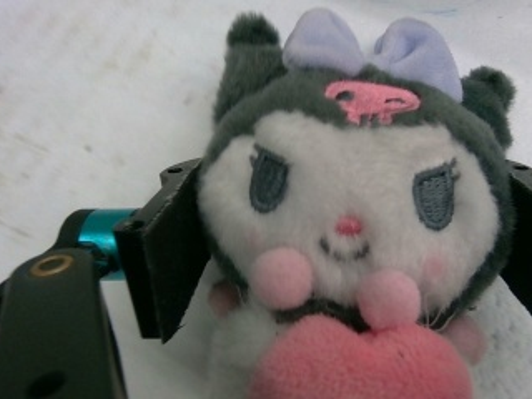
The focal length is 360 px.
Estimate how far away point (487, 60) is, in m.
0.133
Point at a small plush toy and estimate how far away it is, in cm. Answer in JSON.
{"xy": [354, 187], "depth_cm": 6.8}
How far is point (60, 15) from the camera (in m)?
0.142
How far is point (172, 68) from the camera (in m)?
0.132
